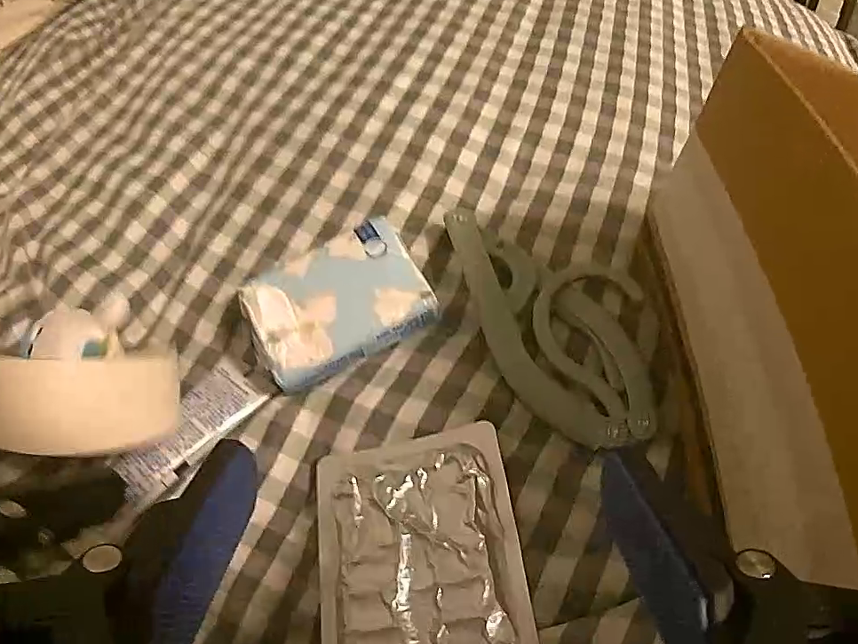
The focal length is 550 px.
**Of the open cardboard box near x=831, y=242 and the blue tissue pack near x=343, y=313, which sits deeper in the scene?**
the blue tissue pack

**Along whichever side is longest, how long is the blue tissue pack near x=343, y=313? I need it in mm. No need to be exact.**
about 72mm

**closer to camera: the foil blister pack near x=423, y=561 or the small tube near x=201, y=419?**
the foil blister pack

